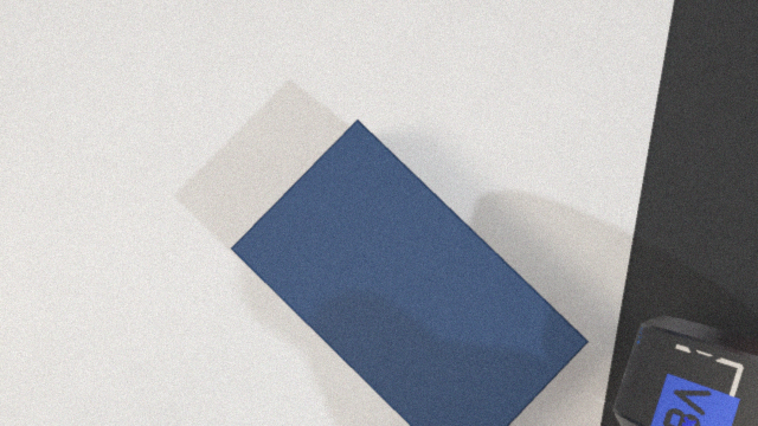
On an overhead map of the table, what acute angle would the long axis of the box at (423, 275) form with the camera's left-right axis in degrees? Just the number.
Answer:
44
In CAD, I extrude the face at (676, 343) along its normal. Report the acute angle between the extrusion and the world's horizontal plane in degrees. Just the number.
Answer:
24
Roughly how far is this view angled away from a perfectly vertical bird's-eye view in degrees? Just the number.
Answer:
4
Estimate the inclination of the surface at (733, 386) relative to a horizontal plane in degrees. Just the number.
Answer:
40
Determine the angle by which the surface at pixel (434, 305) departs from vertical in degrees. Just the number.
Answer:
90
